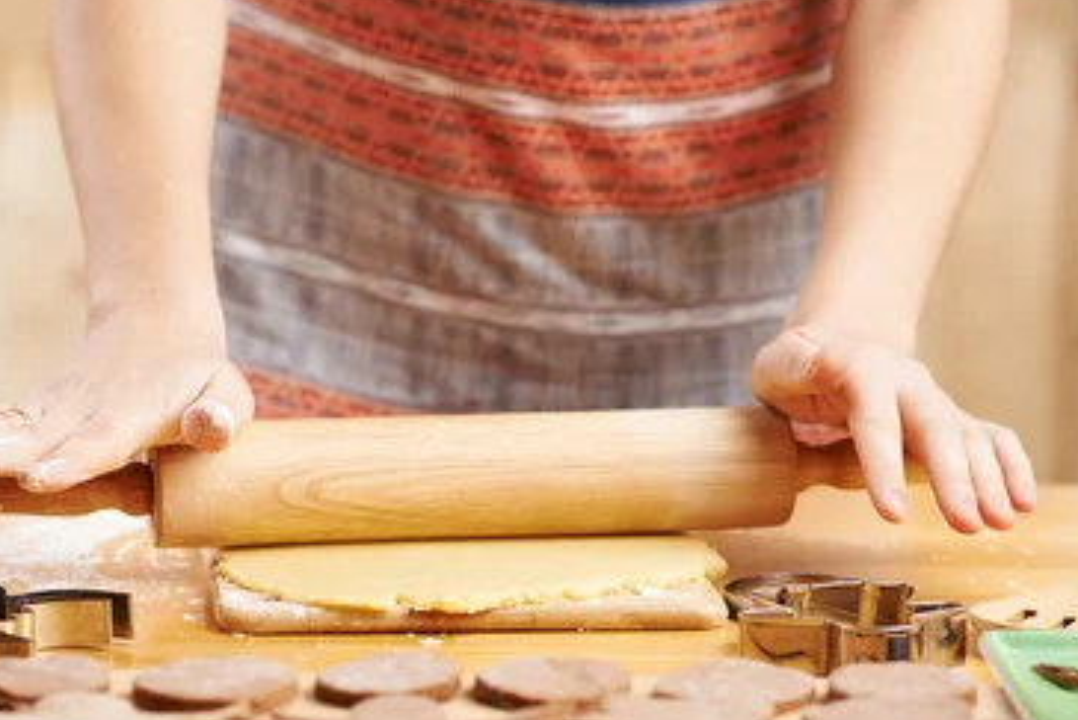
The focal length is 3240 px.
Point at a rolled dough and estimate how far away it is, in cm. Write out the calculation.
Pixel: (472, 573)
Opposite edges: (217, 573), (721, 567)
Size in the image = √((721 - 217)² + (573 - 567)²) = 504 px
True size ≈ 20.2 cm
Distance from the camera = focal length · true size / size in the image = 3240 · 20.2 / 504 = 129.9 cm
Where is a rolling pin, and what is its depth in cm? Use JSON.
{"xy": [445, 478], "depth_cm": 134.5}
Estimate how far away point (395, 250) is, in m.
1.689
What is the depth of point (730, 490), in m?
1.366
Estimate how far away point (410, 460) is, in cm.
134.7
